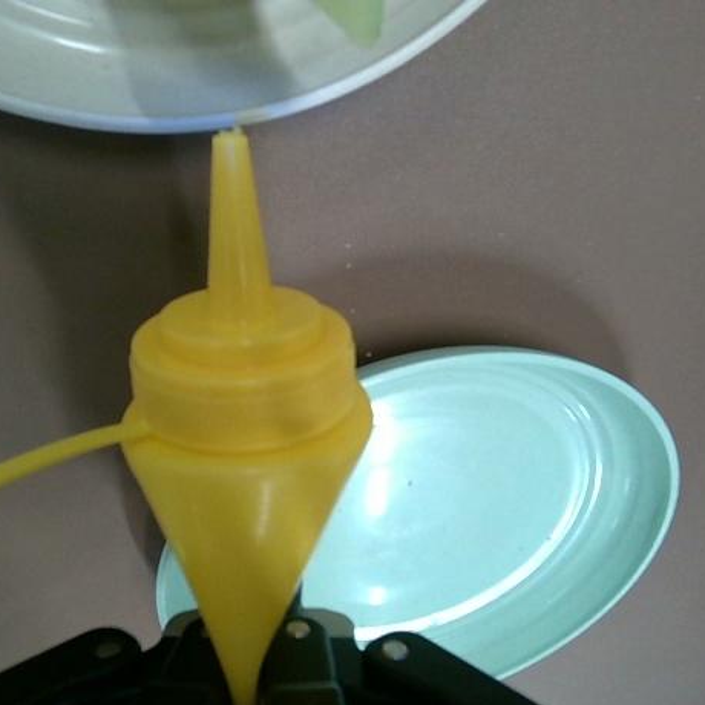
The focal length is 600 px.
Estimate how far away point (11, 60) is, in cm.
12.0
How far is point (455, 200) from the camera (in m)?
0.172
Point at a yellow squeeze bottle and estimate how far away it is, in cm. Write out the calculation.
Location: (252, 402)
Opposite edges: (134, 393), (350, 473)
Size in pixels = √((350 − 134)² + (473 − 393)²) = 230 px
Real size ≈ 4.1 cm
Distance from the camera = focal length × real size ÷ size in pixels = 600 × 4.1 ÷ 230 = 10.7 cm
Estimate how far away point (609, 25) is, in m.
0.154
